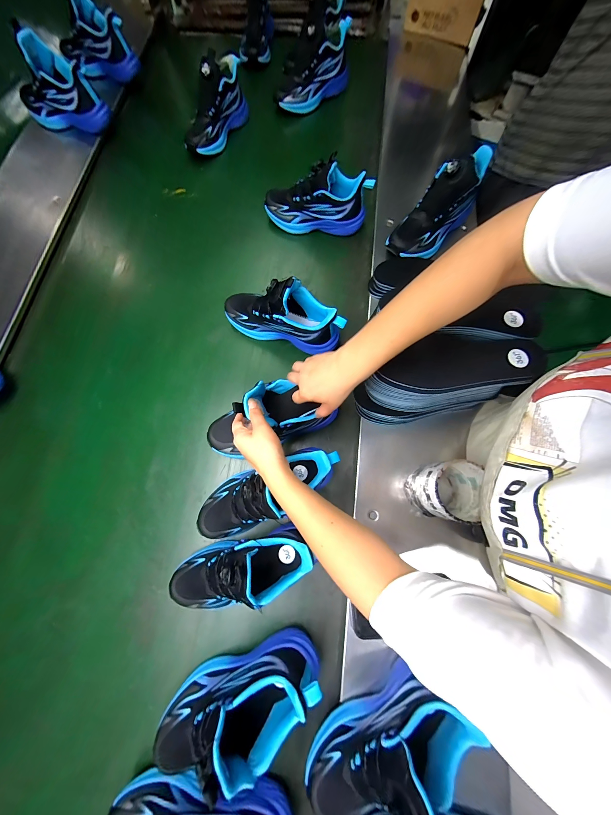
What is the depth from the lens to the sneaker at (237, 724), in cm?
35.9
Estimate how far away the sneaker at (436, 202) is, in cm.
53.4
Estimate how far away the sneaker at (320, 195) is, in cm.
60.1
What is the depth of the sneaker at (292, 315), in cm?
51.9
